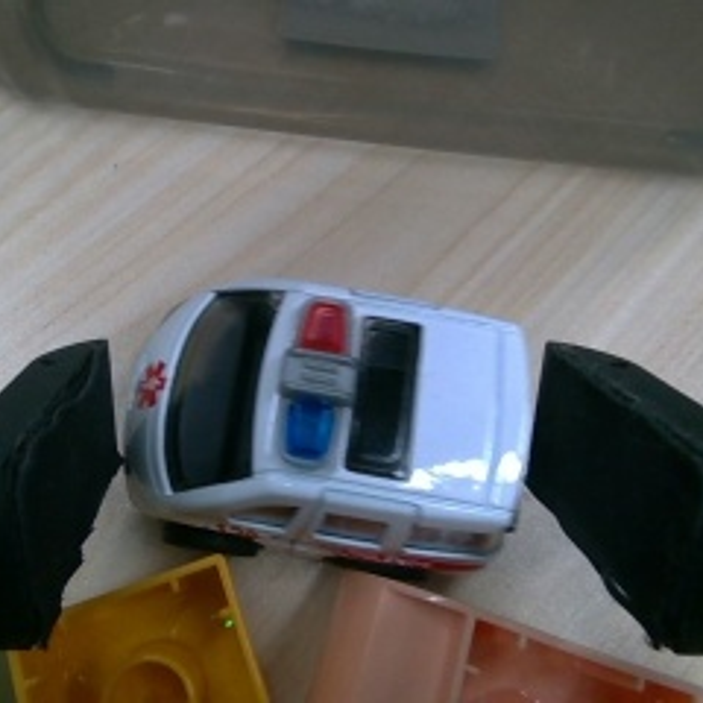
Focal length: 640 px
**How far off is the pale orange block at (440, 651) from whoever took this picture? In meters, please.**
0.089 m.

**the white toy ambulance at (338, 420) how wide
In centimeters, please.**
5.2 cm.

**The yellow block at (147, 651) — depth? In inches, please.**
3.4 in.

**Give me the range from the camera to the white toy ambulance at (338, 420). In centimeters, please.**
7.6 cm.

